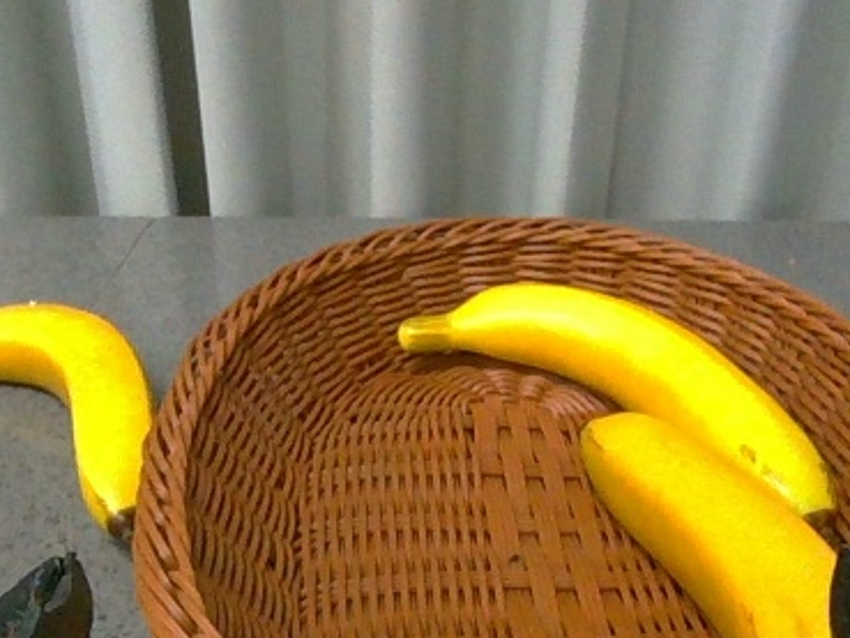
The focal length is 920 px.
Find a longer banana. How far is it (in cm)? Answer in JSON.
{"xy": [611, 344], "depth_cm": 38.3}
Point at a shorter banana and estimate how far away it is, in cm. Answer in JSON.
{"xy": [63, 351], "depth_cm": 40.3}
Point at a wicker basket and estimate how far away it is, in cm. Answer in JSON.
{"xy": [399, 609], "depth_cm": 29.9}
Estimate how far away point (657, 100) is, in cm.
63.5
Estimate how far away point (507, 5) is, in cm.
60.5
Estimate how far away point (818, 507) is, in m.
0.295
